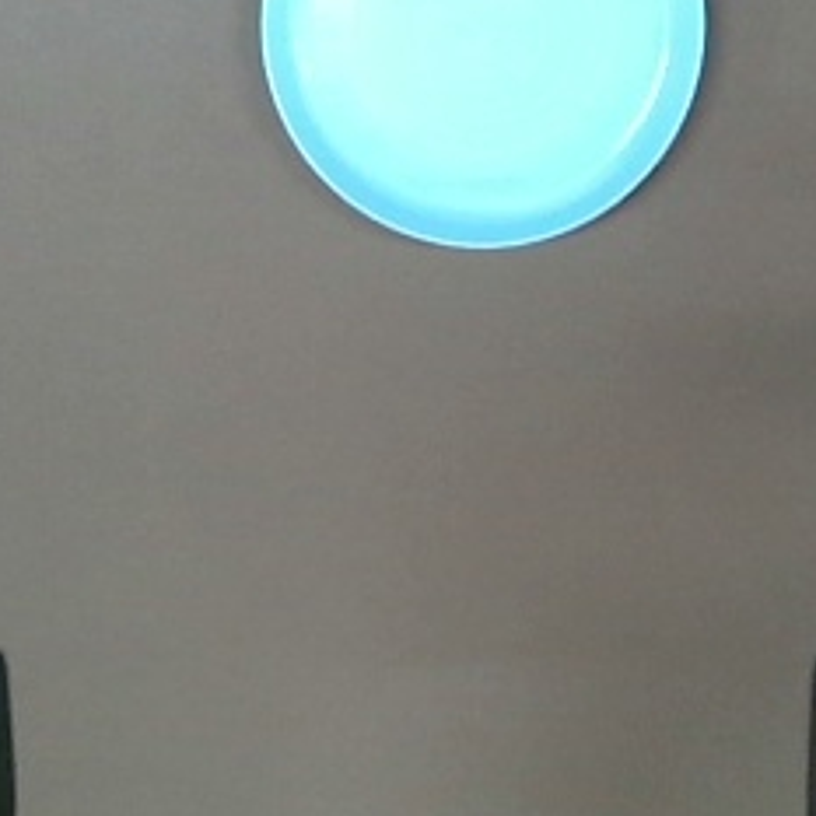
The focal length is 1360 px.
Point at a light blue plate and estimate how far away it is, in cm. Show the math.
Pixel: (488, 29)
Edges: (264, 24), (702, 24)
Apparent size = 702 − 264 = 438 px
True size ≈ 18.4 cm
Depth = focal length × true size ÷ apparent size = 1360 × 18.4 ÷ 438 = 57.1 cm
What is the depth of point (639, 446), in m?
0.610
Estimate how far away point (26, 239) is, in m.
0.607
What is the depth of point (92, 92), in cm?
59.6
